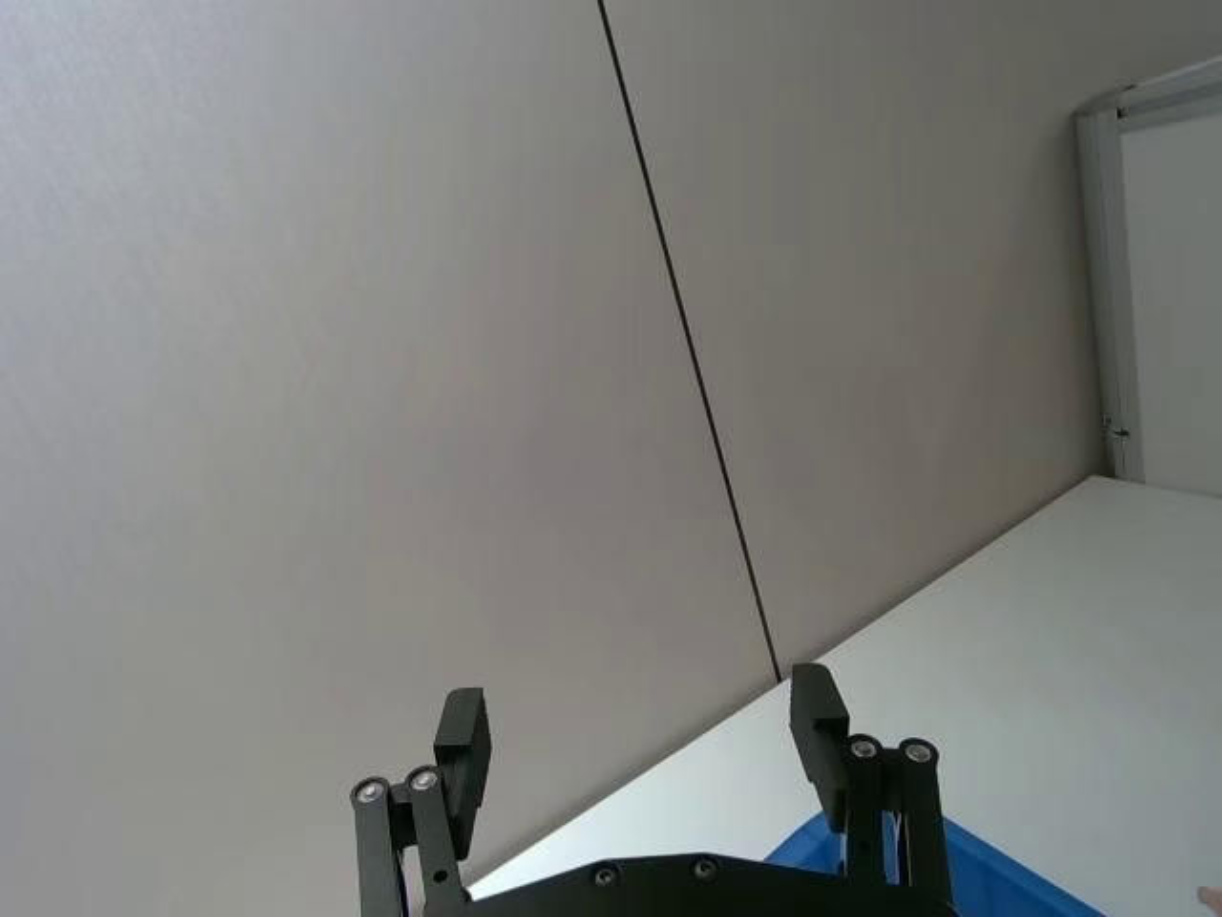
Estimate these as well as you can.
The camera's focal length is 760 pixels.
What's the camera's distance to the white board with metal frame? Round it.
About 61 centimeters

